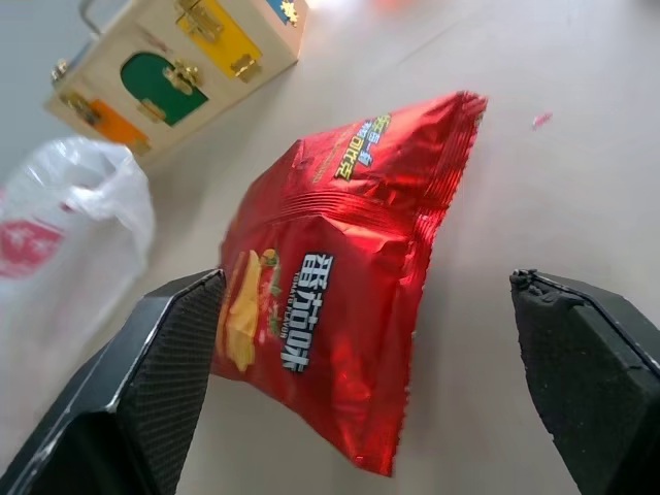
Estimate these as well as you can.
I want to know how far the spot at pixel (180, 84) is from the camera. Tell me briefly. Roughly 15.0 in from the viewpoint.
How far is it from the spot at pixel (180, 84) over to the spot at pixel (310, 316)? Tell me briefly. 13.3 in or so.
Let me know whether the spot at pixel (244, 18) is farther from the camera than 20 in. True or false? false
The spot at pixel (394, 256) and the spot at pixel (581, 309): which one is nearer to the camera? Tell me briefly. Closer: the spot at pixel (581, 309)
